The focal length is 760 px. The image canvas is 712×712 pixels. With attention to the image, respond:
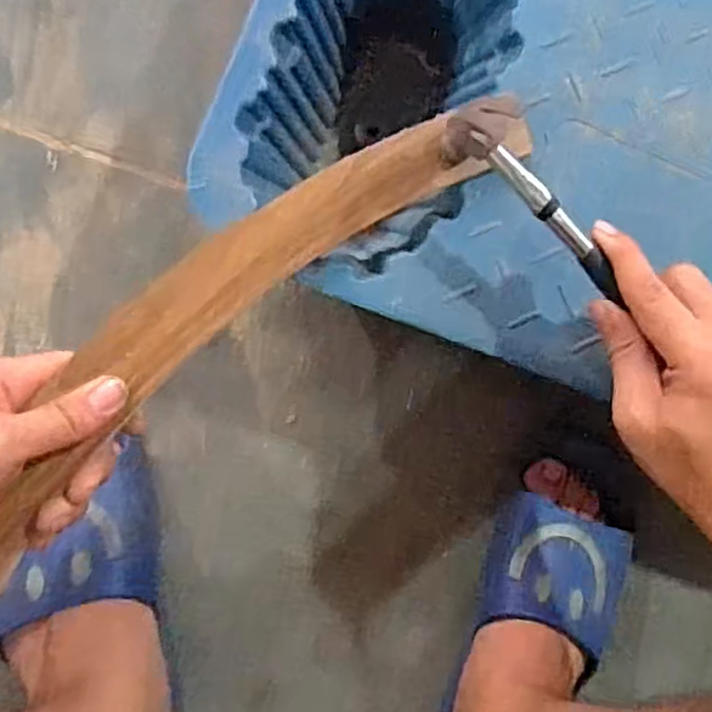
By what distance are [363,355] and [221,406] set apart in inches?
4.51

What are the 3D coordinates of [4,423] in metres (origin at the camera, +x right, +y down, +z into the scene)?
(-0.167, 0.031, 0.404)

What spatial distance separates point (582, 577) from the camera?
555mm

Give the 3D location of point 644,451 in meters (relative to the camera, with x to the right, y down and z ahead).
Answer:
(0.154, 0.050, 0.388)

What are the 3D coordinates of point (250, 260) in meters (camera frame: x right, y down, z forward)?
(-0.057, -0.056, 0.441)

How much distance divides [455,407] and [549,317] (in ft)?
0.525

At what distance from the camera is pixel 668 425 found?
1.222 ft

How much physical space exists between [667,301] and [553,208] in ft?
0.259

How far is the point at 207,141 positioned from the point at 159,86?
17.0cm

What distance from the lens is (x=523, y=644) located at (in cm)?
53.2

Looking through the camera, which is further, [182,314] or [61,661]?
[61,661]

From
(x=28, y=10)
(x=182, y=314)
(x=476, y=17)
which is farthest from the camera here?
(x=28, y=10)

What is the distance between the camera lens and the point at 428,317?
466mm

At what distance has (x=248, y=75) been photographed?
449mm

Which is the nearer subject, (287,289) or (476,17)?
(476,17)

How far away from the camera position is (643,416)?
38.4cm

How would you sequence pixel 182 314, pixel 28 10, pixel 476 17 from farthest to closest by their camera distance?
pixel 28 10
pixel 476 17
pixel 182 314

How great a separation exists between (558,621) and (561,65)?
0.383m

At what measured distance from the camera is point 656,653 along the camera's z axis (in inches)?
24.14

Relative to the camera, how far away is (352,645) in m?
0.613

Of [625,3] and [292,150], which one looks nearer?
[625,3]

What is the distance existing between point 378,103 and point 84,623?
16.70 inches

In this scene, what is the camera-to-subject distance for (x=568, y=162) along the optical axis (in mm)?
468
